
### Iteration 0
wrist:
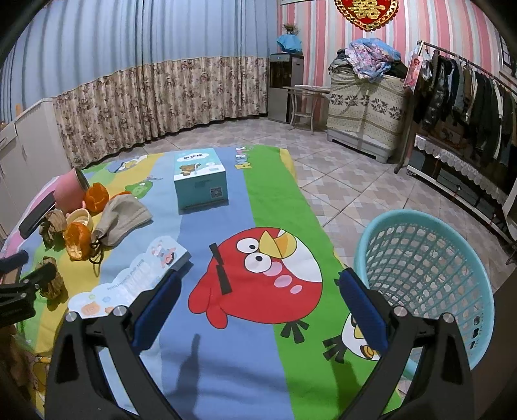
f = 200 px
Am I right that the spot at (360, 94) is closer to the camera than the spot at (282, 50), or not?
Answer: yes
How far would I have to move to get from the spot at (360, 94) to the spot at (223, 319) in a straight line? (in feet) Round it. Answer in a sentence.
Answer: Going straight from the spot at (360, 94) to the spot at (223, 319) covers 7 ft.
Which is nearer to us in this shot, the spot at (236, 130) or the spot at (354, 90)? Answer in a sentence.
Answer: Measured from the camera, the closer of the spot at (236, 130) and the spot at (354, 90) is the spot at (354, 90).

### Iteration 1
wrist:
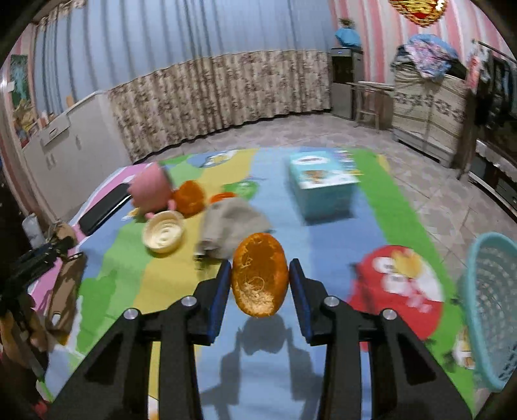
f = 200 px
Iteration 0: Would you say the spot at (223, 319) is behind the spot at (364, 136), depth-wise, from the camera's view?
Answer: no
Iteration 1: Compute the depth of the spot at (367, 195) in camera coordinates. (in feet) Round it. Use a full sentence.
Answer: The distance from the camera to the spot at (367, 195) comes out to 1 ft.
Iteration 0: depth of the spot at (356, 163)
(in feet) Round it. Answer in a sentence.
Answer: The z-distance from the camera to the spot at (356, 163) is 5 ft.
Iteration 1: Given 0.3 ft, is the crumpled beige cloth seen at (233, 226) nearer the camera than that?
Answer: no
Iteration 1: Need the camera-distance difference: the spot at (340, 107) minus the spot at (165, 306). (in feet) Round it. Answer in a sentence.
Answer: The additional distance from the camera to the spot at (340, 107), beyond the spot at (165, 306), is 7 ft.
